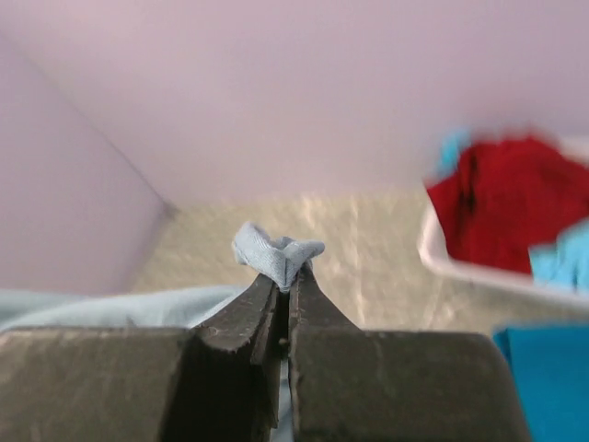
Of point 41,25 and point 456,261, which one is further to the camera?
point 41,25

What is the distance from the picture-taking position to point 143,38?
64.0 centimetres

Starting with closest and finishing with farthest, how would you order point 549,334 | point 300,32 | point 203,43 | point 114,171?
point 549,334 → point 300,32 → point 203,43 → point 114,171

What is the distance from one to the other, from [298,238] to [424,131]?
1.121 ft

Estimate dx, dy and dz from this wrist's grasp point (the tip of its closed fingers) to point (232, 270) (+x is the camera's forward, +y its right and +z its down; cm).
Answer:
(66.9, -15.2, 9.7)

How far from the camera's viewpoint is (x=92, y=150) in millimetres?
871

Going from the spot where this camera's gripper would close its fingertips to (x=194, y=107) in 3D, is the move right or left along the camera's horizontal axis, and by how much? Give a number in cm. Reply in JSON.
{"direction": "left", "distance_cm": 21.5}

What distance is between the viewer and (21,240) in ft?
2.380

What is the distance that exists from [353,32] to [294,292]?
1.758 ft

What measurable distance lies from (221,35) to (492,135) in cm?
48.9

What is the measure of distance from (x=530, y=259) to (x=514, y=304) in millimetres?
73

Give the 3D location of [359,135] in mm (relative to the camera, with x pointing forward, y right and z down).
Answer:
(690, 109, -159)

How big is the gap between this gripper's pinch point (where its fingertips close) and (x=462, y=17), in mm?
498

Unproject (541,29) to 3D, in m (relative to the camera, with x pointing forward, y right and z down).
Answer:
(0.473, 0.317, -0.250)

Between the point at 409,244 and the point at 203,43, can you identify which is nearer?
the point at 203,43

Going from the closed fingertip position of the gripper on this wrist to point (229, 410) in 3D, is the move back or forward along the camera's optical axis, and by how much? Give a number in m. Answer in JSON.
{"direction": "back", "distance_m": 0.098}

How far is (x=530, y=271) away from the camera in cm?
52.4

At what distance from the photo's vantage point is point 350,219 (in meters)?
0.783

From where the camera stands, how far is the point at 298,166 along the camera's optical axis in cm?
79.9

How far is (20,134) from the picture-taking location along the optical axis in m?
0.733

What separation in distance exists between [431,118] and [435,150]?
0.237 ft

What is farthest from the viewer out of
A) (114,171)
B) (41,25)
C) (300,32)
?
(114,171)

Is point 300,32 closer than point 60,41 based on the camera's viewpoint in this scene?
Yes

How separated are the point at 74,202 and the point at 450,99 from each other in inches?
32.20

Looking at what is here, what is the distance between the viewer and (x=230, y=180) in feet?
2.957

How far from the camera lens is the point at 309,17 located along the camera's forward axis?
0.539m

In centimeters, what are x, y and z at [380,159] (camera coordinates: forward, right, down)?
(72.3, 15.7, -11.9)
